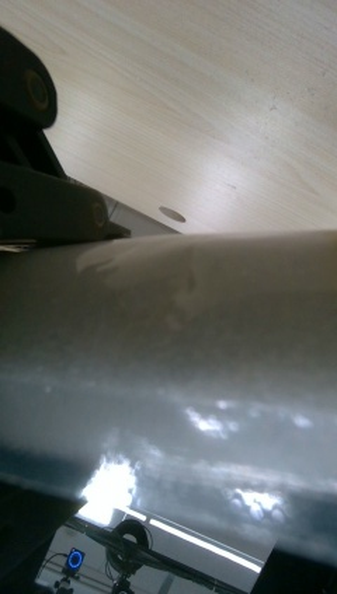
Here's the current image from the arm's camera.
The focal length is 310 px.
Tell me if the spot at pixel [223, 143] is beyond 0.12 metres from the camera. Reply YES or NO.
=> YES.
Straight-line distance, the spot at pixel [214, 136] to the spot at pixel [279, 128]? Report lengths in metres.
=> Approx. 0.059 metres.
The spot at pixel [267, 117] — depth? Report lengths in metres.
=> Approx. 0.200 metres.
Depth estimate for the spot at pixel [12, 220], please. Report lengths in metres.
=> Approx. 0.054 metres.
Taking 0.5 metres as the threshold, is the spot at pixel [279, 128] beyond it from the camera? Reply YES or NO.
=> NO.
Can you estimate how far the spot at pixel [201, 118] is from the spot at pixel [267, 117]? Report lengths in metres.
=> Approx. 0.055 metres.
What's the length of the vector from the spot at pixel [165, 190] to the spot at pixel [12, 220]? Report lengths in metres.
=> Approx. 0.381 metres.
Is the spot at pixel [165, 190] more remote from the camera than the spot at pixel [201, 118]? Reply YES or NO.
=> YES.
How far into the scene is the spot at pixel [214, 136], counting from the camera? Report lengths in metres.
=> Approx. 0.248 metres.
